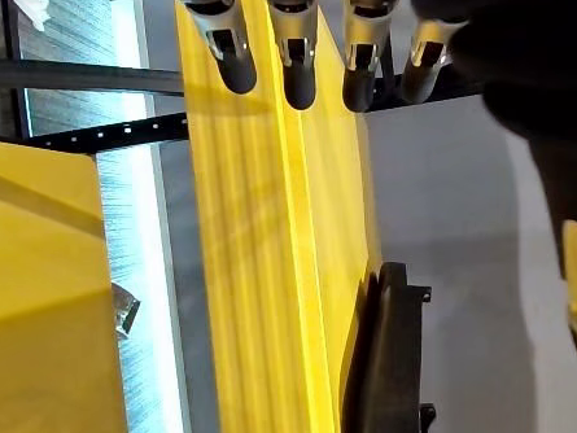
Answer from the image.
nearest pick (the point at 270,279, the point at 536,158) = The point at 536,158
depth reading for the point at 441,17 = 0.070 m
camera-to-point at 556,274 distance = 0.746 m
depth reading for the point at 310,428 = 0.214 m
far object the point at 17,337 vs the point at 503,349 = The point at 503,349
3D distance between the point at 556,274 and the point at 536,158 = 0.833 m
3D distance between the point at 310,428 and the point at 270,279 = 0.081 m
